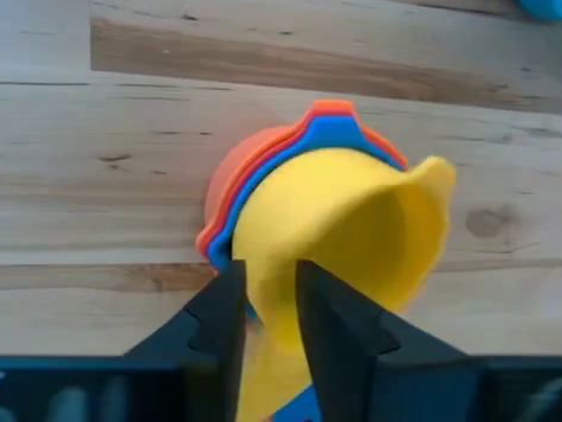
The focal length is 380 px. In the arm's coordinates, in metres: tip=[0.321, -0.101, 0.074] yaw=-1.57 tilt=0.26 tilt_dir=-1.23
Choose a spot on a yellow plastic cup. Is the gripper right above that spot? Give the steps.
Yellow plastic cup: at (341, 212)
Where the gripper would land: (270, 271)
Offset right in the image ≈ 0.018 m
Offset up in the image ≈ 0.019 m
Image right, in the arm's axes = (cos(yaw), sin(yaw)) = (cos(-1.57), sin(-1.57)) = (0.001, -1.000)
Image up, in the arm's axes = (-sin(yaw), cos(yaw)) = (1.000, 0.001)
Move = offset right · image right + offset up · image up = 0.018 · (0.001, -1.000) + 0.019 · (1.000, 0.001) = (0.019, -0.018) m
Goal = tip + move = (0.321, -0.101) + (0.019, -0.018) = (0.340, -0.119) m
Distance to move = √(0.019² + (-0.018)²) = 0.026 m
Lined up (within 0.02 m)? 0.026 ≥ 0.02, so no
